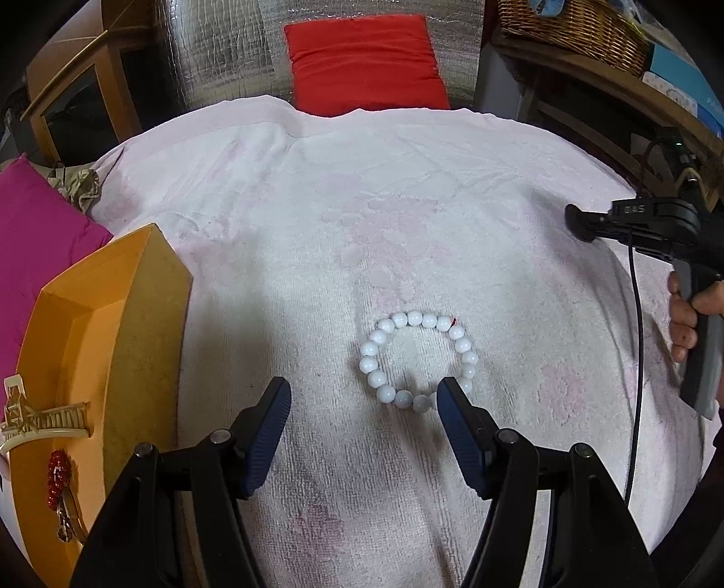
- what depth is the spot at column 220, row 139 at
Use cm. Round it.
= 34
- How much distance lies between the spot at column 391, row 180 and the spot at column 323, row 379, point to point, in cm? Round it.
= 21
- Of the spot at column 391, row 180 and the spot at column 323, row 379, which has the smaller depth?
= spot at column 323, row 379
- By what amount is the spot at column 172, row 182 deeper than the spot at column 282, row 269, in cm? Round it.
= 14
